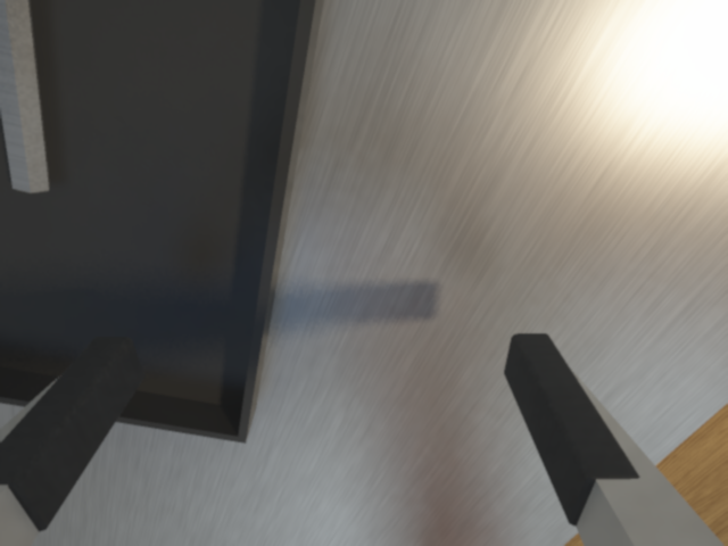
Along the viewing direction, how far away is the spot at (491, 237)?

12.1 centimeters.

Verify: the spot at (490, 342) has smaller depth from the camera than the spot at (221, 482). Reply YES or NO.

YES

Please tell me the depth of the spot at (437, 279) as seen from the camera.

It's 12.8 centimeters away.

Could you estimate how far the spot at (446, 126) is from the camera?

That's 10.6 centimeters.

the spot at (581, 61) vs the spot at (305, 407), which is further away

I'd go with the spot at (305, 407).

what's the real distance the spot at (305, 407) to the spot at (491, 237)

Looks like 9.3 centimeters.

